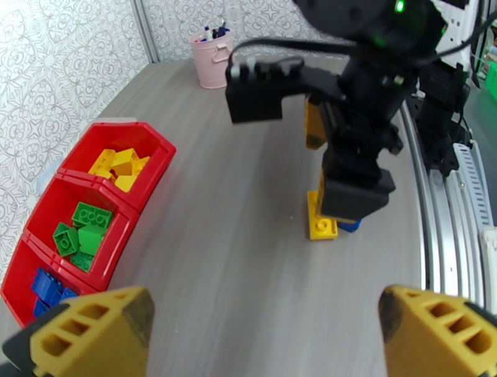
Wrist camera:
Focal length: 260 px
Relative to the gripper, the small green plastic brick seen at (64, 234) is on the left.
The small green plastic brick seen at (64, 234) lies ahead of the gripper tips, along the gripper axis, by 15.5cm.
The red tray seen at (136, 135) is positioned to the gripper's left.
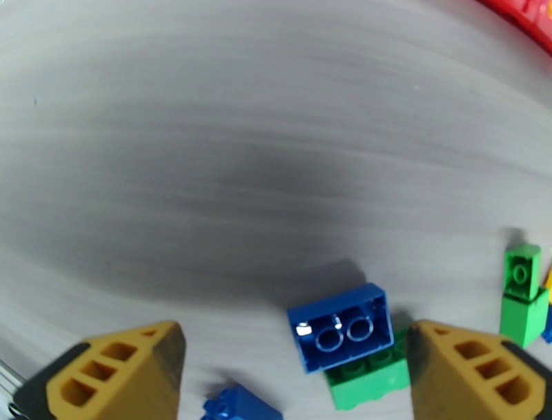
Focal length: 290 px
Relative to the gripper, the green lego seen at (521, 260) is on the right.
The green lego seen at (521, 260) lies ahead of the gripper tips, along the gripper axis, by 5.5cm.
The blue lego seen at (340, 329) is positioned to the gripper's right.
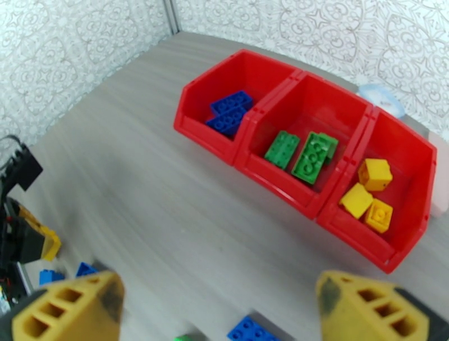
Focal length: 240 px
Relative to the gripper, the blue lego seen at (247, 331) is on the right.
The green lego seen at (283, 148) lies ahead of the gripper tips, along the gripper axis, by 23.2cm.
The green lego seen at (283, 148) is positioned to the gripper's right.
